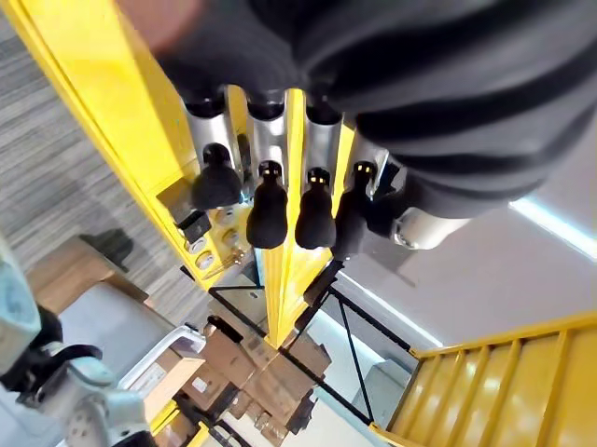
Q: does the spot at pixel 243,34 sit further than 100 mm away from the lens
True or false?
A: False.
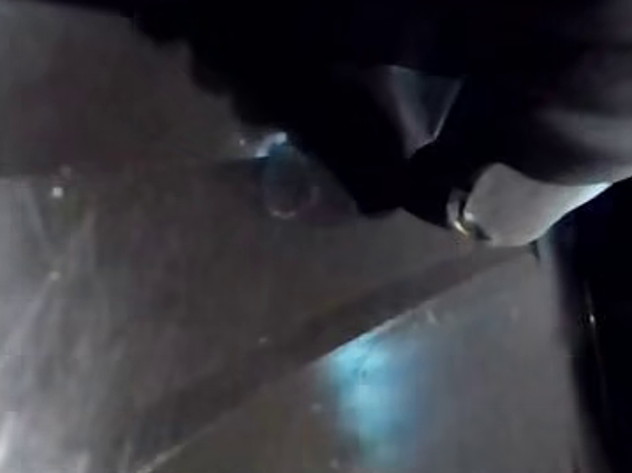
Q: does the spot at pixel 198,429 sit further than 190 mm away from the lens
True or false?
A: False.
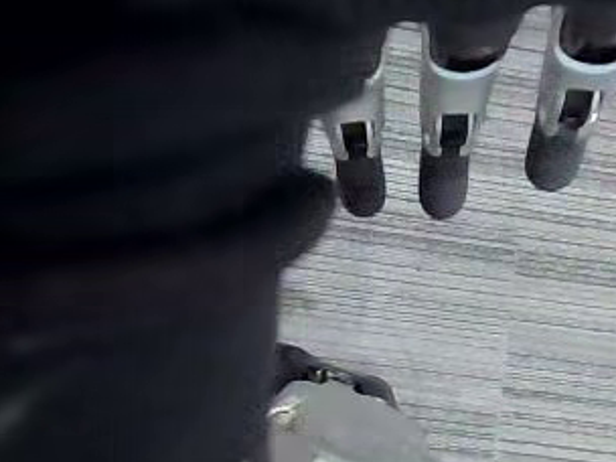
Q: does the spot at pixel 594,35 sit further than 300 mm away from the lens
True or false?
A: False.
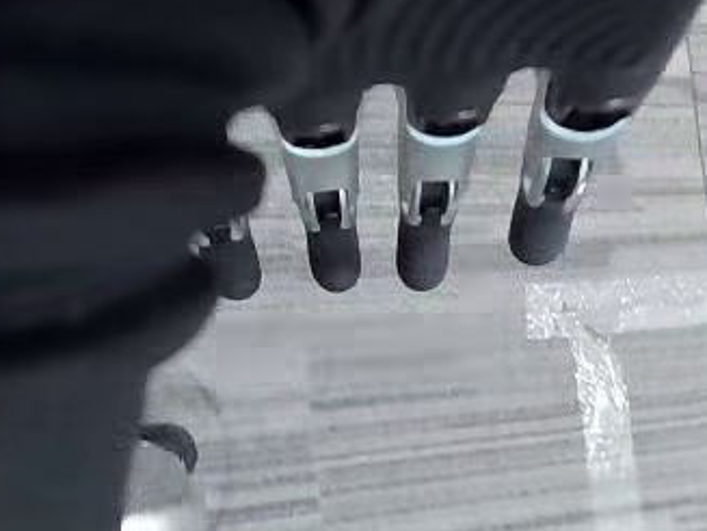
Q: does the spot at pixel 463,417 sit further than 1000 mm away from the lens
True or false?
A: False.
